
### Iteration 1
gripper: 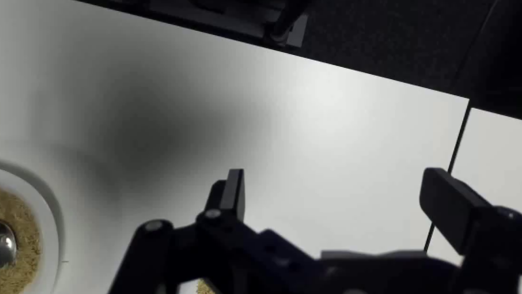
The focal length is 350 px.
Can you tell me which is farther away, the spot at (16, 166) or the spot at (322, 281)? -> The spot at (16, 166), I'd say.
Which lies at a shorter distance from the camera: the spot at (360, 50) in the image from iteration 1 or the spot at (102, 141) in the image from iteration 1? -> The spot at (102, 141) in the image from iteration 1 is closest.

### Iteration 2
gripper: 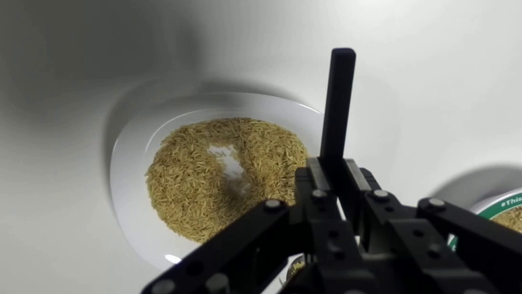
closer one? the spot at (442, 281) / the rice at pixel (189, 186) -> the spot at (442, 281)

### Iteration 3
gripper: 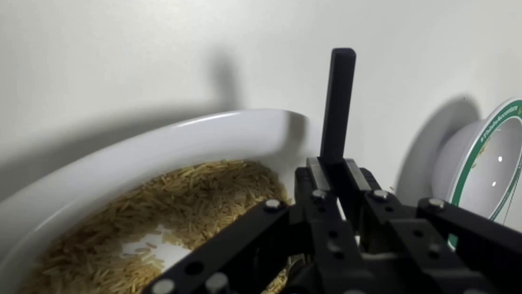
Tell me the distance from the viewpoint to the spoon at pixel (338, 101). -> Depth: 15.5 cm.
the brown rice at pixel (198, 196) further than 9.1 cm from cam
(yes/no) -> Yes.

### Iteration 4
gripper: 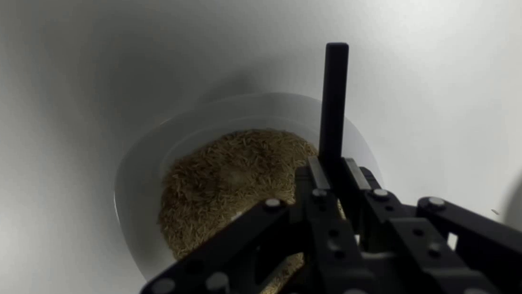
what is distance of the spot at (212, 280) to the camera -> About 8.8 cm from the camera.
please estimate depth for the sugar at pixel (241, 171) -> Roughly 29.9 cm from the viewpoint.

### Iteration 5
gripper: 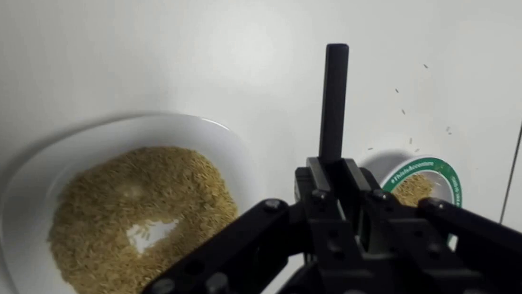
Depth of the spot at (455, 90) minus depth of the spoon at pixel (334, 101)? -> 29.8 cm.
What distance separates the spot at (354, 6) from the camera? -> That's 37.0 cm.
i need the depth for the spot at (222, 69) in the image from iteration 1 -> Roughly 41.5 cm from the viewpoint.
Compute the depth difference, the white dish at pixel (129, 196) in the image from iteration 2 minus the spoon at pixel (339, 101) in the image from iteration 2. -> Looks like 16.7 cm.
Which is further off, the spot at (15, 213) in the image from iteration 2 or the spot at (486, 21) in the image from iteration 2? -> The spot at (15, 213) in the image from iteration 2 is the farther one.
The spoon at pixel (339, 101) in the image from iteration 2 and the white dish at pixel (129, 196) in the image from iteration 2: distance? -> roughly 23.9 cm
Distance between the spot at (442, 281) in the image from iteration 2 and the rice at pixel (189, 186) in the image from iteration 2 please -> approx 27.5 cm
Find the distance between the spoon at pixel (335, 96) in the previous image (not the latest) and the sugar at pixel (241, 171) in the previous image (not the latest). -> That's roughly 15.6 cm.
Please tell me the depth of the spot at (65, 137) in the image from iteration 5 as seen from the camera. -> Close to 29.5 cm.
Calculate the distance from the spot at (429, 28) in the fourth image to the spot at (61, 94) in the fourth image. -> Somewhere around 29.8 cm.
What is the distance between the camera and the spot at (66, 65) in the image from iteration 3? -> 14.7 cm, roughly.
